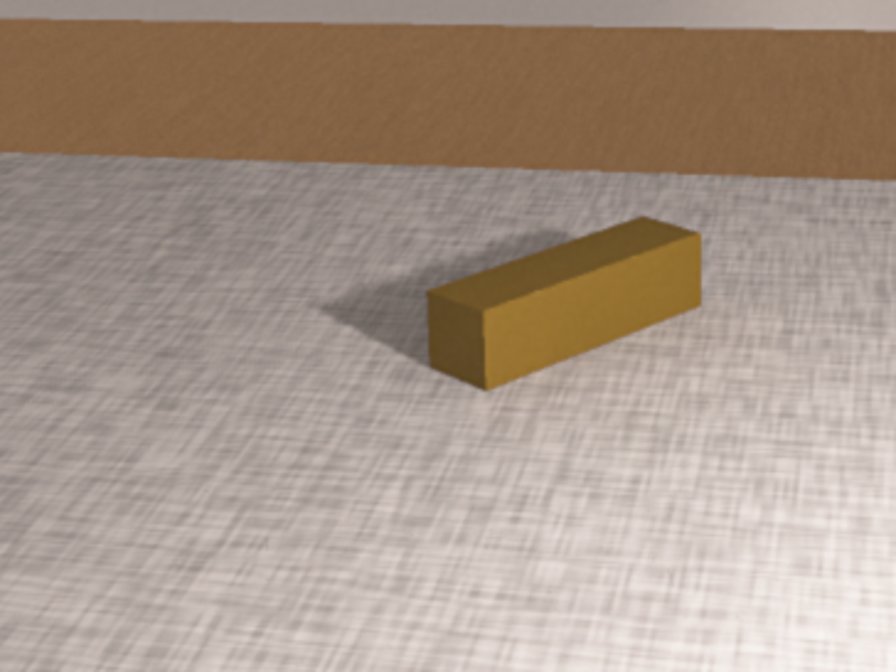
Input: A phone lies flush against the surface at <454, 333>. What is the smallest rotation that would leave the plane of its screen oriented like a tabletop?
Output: 90 degrees
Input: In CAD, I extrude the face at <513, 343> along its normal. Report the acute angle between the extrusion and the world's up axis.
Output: 90 degrees
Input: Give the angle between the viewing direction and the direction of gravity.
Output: 68 degrees
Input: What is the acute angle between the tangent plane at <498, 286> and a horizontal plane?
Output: 0 degrees
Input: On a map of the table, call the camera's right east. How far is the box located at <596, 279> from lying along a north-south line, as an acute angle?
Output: 49 degrees
